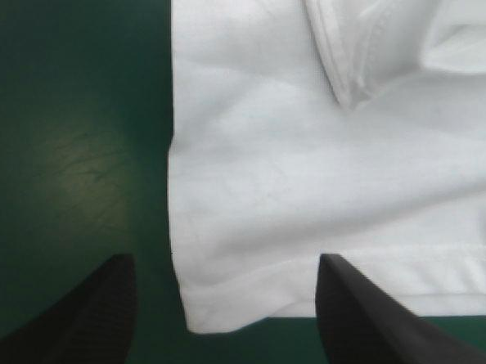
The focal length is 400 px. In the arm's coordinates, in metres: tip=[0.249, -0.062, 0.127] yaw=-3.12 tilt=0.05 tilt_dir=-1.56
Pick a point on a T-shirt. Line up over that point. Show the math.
T-shirt: at (294, 204)
Going straight down, the gripper lands at: (228, 220)
Gap right in the image ≈ 0.026 m
Gap up in the image ≈ 0.006 m
Image right, in the arm's axes = (cos(yaw), sin(yaw)) = (cos(-3.12), sin(-3.12)) = (-1.000, -0.022)
Image up, in the arm's axes = (-sin(yaw), cos(yaw)) = (0.022, -1.000)
Move = gap right × image right + gap up × image up = 0.026 × (-1.000, -0.022) + 0.006 × (0.022, -1.000) = (-0.026, -0.007) m
Goal = tip + move = (0.249, -0.062) + (-0.026, -0.007) = (0.223, -0.069) m
Distance to move = √((-0.026)² + (-0.007)²) = 0.027 m
Already lined up (within 0.02 m)? 0.027 ≥ 0.02, so no
